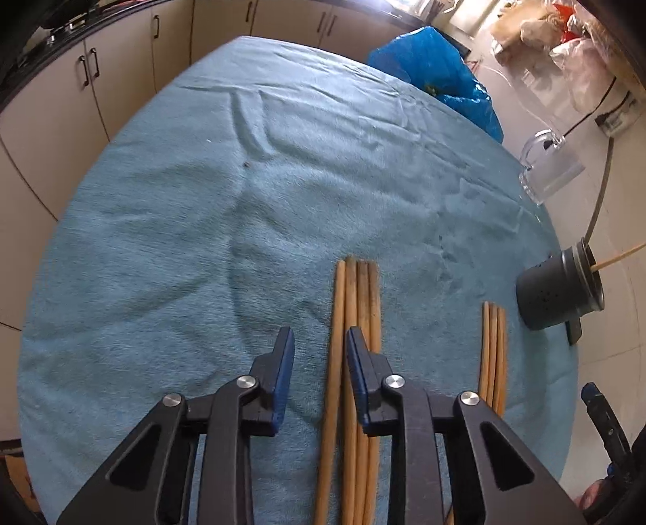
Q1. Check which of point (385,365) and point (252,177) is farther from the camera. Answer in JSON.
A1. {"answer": "point (252,177)"}

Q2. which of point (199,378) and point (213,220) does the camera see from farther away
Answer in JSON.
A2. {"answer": "point (213,220)"}

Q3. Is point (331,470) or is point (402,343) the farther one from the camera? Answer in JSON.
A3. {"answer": "point (402,343)"}

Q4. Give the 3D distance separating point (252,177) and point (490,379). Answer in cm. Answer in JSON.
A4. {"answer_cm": 25.0}

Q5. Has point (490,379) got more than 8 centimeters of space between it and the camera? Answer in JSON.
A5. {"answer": true}

